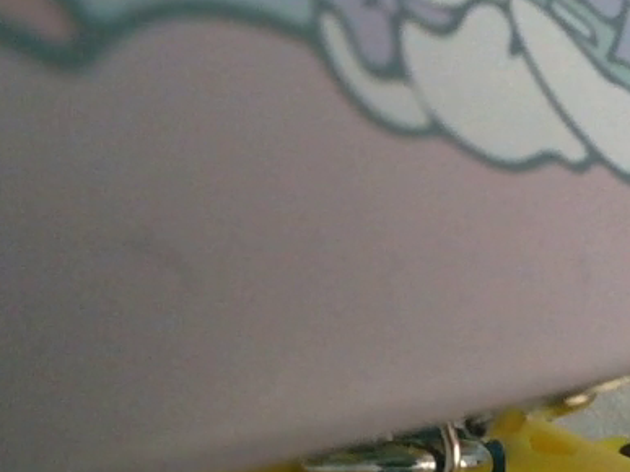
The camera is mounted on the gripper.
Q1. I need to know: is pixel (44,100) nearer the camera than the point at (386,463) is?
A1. Yes

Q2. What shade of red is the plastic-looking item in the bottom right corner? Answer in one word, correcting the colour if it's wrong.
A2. Yellow

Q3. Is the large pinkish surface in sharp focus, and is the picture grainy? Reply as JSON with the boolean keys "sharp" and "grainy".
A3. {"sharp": false, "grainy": true}

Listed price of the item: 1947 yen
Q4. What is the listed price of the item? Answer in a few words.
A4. 1947 yen

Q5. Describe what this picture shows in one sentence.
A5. A blurry close-up of a dull pinkish surface with part of a cartoon-style drawing in white, purple and teal along the top, and some shiny metal and yellow items below its lower edge.

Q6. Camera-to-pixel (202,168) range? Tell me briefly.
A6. 43 mm from the camera.

